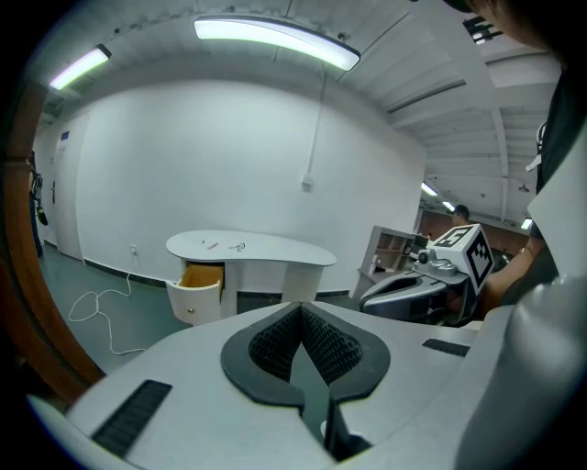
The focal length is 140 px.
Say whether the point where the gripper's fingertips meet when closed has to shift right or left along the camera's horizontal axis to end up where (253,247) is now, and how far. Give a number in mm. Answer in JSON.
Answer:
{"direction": "left", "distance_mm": 307}

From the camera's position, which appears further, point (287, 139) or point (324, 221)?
point (324, 221)

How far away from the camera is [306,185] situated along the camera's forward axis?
131.2cm

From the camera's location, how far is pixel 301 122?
113.3 cm

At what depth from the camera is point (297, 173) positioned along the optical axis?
125.9 cm

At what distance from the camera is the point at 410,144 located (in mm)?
1509

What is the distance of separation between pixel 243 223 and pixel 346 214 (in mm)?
1090

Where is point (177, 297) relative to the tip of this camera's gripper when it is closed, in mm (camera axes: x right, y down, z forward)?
(-533, 228, 360)

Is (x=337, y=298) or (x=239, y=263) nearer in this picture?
(x=239, y=263)

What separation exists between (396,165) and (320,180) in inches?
47.15

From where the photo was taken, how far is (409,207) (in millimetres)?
1770

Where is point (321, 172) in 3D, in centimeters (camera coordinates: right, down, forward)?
(25.1, -62.5, 131.0)

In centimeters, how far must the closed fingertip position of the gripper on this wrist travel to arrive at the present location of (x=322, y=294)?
177.4

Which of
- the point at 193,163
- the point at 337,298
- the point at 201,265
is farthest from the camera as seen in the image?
the point at 337,298

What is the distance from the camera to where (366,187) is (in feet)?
4.870

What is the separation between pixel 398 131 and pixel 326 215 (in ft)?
5.438

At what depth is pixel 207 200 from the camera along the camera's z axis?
3.660 ft

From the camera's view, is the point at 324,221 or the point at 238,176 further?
the point at 324,221

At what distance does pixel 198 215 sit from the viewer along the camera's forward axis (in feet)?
3.675

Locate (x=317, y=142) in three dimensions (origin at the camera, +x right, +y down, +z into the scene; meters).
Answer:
(0.212, -0.911, 1.224)

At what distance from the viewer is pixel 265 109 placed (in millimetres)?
1025

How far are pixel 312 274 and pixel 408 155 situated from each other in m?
2.178

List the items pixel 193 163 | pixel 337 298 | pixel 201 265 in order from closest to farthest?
pixel 201 265
pixel 193 163
pixel 337 298

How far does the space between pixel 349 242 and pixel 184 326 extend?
1.886 metres

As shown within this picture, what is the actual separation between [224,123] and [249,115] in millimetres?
238

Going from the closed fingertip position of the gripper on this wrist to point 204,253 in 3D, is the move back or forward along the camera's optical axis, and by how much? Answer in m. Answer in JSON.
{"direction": "forward", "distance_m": 0.571}

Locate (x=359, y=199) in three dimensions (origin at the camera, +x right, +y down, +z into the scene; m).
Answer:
(0.735, -0.402, 1.499)
